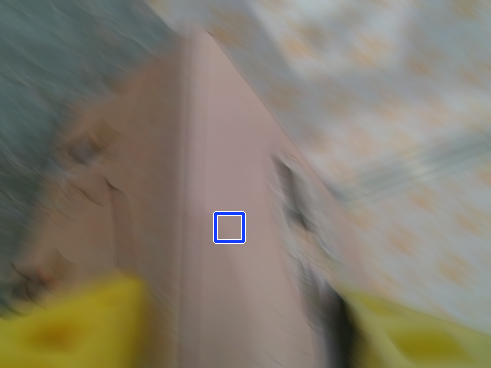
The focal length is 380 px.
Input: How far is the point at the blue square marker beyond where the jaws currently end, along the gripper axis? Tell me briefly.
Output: About 0.033 m along the axis.
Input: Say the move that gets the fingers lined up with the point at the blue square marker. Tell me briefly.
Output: Slide 0.003 m left and 0.001 m up.
